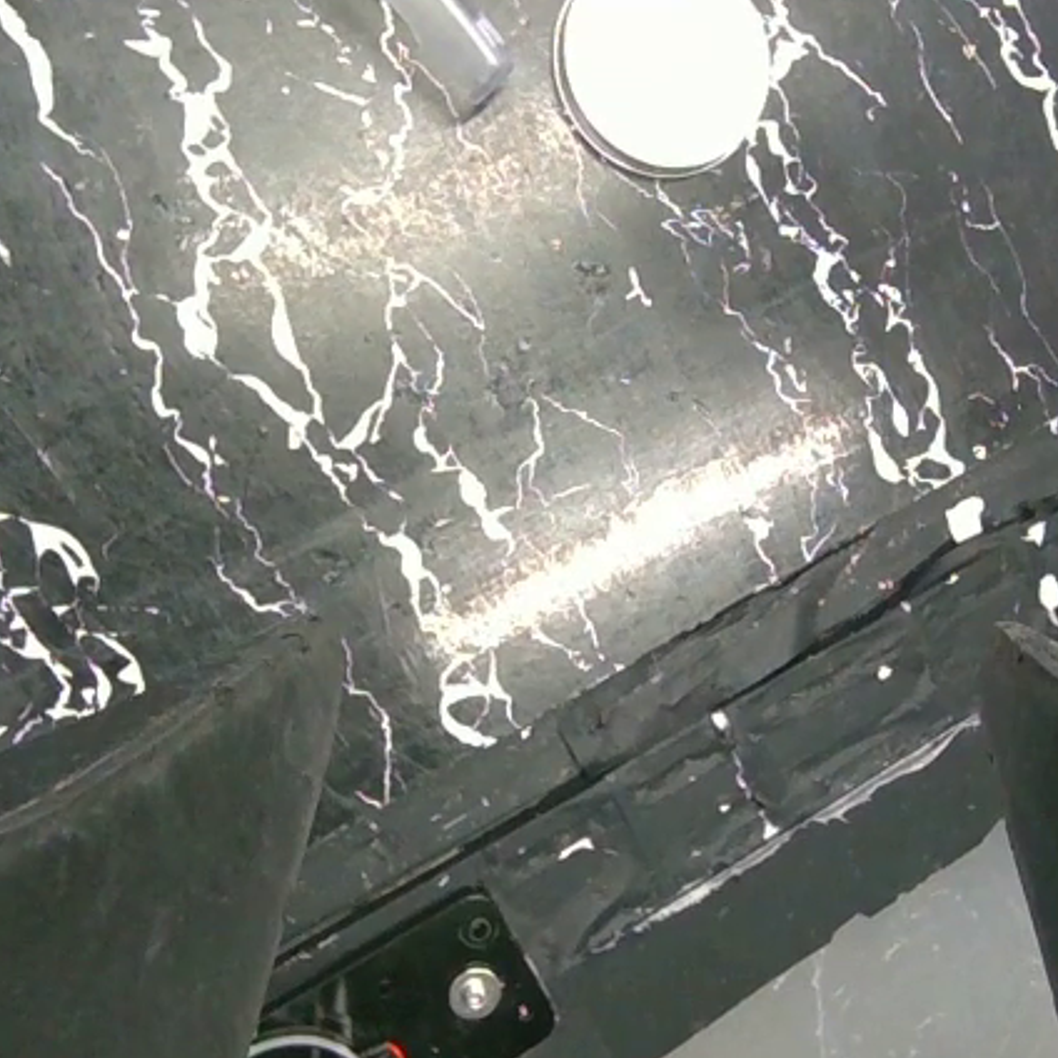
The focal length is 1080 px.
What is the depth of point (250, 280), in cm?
37.7
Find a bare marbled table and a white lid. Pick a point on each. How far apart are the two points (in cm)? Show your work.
Bare marbled table: at (133, 402), depth ≈ 36.8 cm
White lid: at (662, 58), depth ≈ 40.6 cm
Offset in the image plane ≈ 22.5 cm
Depth offset = 40.6 - 36.8 = 3.8 cm
Total distance = sqrt(offset in the image plane^2 + depth offset^2) = sqrt(22.5^2 + 3.8^2) = 22.8 cm
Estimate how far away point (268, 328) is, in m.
0.380
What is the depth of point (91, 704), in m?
0.370
